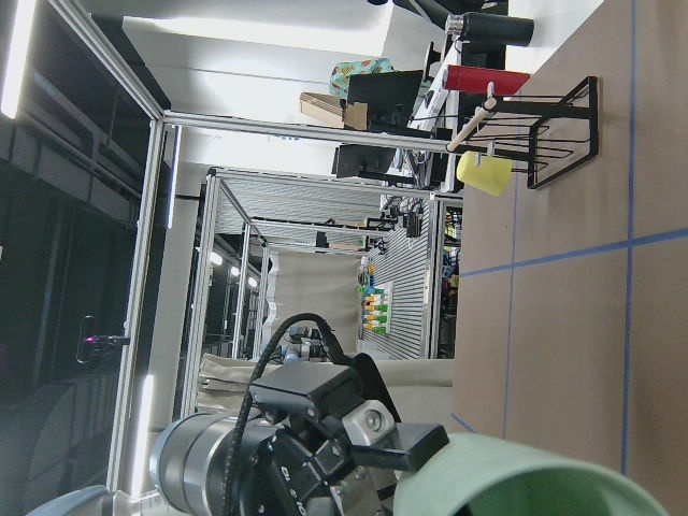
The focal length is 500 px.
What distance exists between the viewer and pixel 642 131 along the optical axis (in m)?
0.665

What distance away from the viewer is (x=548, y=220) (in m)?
0.922

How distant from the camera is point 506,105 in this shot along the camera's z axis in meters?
0.775

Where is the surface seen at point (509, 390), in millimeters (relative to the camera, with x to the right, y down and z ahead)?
(347, 284, 1045)

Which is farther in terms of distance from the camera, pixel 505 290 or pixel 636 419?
pixel 505 290

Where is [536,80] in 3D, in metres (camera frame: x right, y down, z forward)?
(0.398, -0.364, 1.025)

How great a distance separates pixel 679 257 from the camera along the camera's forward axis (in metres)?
0.577

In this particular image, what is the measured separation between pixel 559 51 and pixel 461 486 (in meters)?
0.966

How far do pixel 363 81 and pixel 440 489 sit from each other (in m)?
2.231

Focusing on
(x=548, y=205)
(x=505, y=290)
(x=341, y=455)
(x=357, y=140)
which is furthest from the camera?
(x=357, y=140)

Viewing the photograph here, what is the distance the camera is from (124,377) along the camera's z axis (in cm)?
137.9

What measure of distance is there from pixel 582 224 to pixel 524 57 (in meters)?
0.771

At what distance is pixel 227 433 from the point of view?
34.2 cm

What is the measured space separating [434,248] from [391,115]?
73.2 cm

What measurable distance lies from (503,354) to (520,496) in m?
0.914

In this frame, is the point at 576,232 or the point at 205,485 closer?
the point at 205,485

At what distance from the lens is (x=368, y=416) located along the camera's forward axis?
219mm

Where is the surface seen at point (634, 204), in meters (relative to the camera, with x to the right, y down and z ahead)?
(0.392, -0.069, 0.668)

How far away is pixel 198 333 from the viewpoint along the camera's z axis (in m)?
2.019

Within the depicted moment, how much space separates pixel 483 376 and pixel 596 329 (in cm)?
50.5

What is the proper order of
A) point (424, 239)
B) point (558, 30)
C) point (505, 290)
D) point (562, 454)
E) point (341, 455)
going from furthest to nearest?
1. point (424, 239)
2. point (558, 30)
3. point (505, 290)
4. point (562, 454)
5. point (341, 455)

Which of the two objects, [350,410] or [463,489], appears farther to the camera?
[350,410]

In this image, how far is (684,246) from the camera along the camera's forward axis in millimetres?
572
